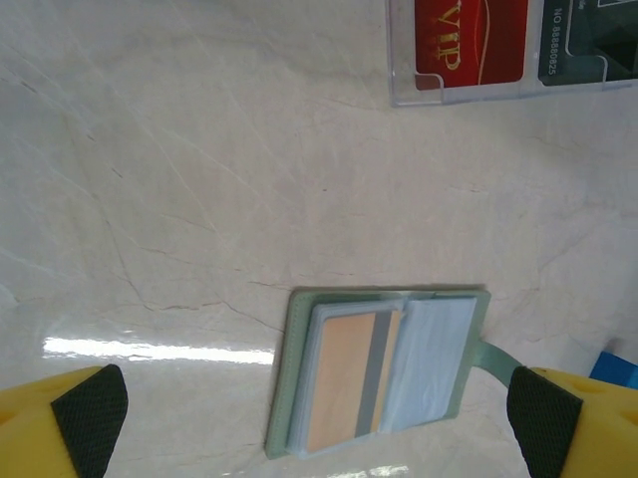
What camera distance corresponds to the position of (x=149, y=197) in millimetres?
164

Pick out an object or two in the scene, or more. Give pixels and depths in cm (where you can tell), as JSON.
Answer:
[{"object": "clear tray", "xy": [478, 95]}, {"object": "red card", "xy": [472, 40], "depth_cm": 17.5}]

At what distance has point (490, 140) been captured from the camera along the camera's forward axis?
0.815ft

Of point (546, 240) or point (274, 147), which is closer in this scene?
point (274, 147)

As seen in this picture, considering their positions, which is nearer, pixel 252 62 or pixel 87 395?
pixel 87 395

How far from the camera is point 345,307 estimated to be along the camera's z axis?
22.0cm

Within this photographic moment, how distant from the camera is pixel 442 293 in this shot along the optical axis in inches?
10.34

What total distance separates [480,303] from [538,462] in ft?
0.700

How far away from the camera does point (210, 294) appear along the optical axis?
0.617 feet

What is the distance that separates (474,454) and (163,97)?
37.1cm

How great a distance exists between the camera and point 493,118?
0.244m

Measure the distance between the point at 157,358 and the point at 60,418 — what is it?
119mm

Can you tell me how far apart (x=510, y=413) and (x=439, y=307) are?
0.567ft

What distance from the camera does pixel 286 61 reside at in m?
0.175

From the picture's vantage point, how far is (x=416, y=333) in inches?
10.13

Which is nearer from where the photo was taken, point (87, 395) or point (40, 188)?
point (87, 395)

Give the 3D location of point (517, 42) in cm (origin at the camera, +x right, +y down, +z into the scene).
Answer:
(8.9, -8.7, 16.9)

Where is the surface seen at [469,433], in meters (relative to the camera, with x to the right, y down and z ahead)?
(0.133, 0.165, 0.331)
